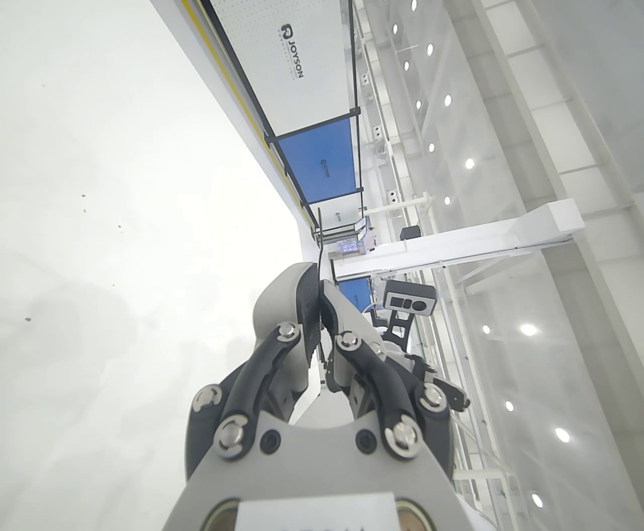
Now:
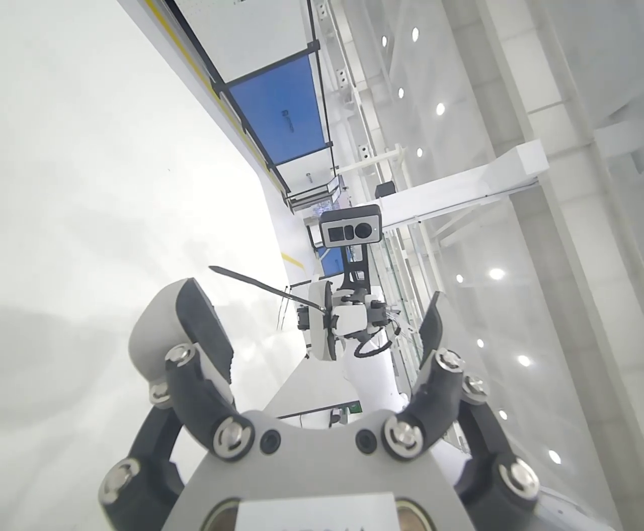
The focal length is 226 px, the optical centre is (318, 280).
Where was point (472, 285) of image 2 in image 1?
[501, 338]
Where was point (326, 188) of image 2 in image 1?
[353, 227]
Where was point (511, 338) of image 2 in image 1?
[544, 403]
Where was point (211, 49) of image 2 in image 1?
[267, 109]
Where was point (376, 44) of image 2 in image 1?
[410, 106]
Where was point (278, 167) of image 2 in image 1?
[311, 205]
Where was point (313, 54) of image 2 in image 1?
[353, 117]
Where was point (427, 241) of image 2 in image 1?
[452, 286]
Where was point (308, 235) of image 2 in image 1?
[331, 268]
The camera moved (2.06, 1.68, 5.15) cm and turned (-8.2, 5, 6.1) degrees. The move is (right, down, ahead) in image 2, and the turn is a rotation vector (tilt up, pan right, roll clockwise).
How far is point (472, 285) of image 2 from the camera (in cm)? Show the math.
In image 1: (501, 338)
Lens distortion: small
Without the rotation = (501, 338) rotated by (8.2, -5, -6.1) degrees = (470, 285)
Disparity in x = 470 - 472 = -2 px, too small to triangulate
Estimated depth ≈ 423.9 cm
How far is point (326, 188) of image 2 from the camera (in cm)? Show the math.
In image 1: (353, 227)
Lens distortion: small
Without the rotation = (353, 227) rotated by (8.2, -5, -6.1) degrees = (326, 190)
Disparity in y = 190 - 188 = 2 px, too small to triangulate
Estimated depth ≈ 368.7 cm
